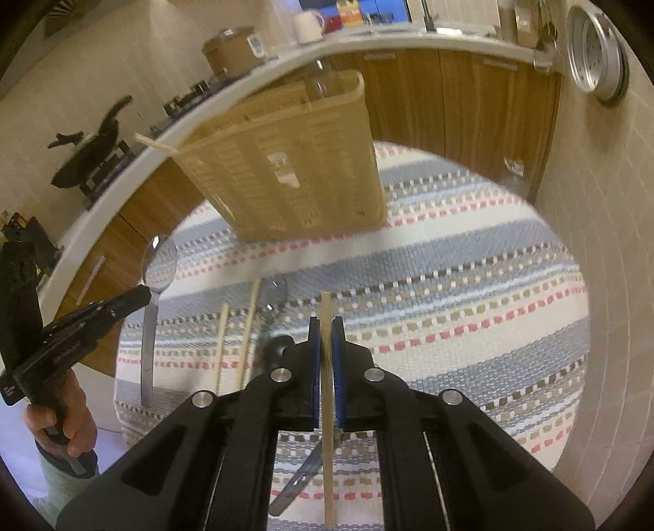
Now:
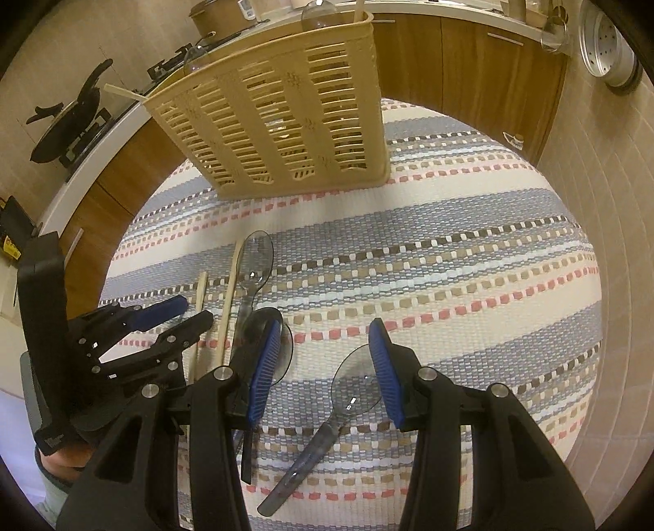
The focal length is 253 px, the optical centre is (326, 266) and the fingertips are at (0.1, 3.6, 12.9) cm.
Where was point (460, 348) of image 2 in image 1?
[445, 366]
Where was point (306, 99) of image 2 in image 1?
[311, 160]
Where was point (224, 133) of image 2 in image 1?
[243, 186]
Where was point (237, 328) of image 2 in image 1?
[256, 352]
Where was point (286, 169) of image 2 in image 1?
[297, 217]
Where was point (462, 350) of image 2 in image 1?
[446, 368]
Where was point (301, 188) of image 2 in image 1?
[309, 233]
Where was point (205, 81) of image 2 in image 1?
[225, 142]
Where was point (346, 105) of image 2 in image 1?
[344, 164]
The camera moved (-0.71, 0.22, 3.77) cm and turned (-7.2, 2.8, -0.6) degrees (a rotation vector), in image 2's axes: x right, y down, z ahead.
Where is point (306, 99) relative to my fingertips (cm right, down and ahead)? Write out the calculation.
Same point in image 1: (311, 160)
Lens distortion: too large to triangulate
Estimated depth ≈ 13.9 cm
Right of the camera ≈ -1.3 cm
Down from the camera ≈ -11.0 cm
From the fingertips = (right, down, depth) - fingertips = (-1.3, -11.0, 13.9) - (0.1, 3.6, 12.9) = (-1.4, -14.6, 1.0) cm
Would the fingertips close on that exact spot? no
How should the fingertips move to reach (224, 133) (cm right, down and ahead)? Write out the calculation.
Same point in image 1: (243, 186)
Lens distortion: too large to triangulate
Estimated depth ≈ 16.9 cm
Right of the camera ≈ -8.1 cm
Down from the camera ≈ -10.6 cm
From the fingertips = (right, down, depth) - fingertips = (-8.1, -10.6, 16.9) - (0.1, 3.6, 12.9) = (-8.2, -14.2, 4.0) cm
Would the fingertips close on that exact spot? no
